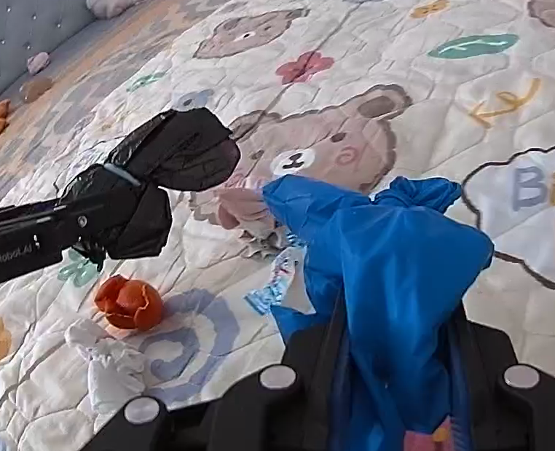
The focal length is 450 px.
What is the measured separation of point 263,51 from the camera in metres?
0.686

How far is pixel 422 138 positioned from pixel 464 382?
1.083 ft

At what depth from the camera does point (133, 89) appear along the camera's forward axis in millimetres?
822

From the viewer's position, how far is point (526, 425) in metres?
0.063

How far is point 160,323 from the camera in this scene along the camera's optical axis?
0.351m

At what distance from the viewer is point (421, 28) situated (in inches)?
21.25

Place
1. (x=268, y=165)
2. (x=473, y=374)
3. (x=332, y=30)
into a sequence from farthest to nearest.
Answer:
(x=332, y=30), (x=268, y=165), (x=473, y=374)

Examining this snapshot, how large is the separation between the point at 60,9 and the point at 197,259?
2.076 m

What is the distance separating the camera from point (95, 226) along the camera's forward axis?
0.747 ft

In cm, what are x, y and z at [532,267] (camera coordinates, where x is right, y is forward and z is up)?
(15.8, 24.8, -3.0)

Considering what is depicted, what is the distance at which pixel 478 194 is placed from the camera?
0.305m

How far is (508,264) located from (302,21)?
0.614 metres

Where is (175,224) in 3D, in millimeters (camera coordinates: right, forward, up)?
(-101, 437, -1)

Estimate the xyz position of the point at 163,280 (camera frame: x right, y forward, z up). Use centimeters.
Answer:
(-10.2, 38.6, -4.9)

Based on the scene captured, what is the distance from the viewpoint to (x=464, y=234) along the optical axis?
0.103 metres

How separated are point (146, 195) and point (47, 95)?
4.256ft

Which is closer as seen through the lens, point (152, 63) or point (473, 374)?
point (473, 374)

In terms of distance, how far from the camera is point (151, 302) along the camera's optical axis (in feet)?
1.119

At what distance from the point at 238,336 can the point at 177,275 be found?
0.343ft

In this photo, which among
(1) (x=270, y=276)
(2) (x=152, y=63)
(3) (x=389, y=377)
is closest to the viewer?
(3) (x=389, y=377)

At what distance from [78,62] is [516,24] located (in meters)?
1.487

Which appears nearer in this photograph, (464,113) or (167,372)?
(167,372)

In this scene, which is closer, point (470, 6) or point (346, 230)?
point (346, 230)
